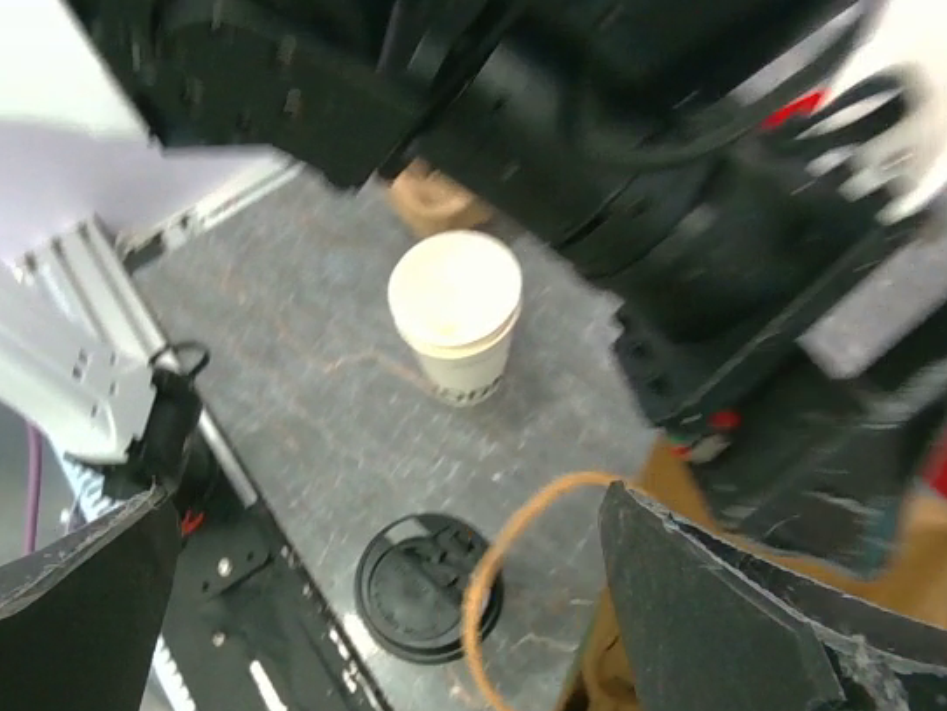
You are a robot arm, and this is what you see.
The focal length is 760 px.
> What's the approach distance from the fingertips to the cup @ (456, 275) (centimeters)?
32.3cm
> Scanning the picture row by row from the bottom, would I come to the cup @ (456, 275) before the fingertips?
no
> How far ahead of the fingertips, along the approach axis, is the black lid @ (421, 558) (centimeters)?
14.1cm
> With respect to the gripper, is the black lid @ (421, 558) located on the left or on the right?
right
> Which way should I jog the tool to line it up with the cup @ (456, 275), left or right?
right
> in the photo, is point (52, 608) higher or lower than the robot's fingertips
lower
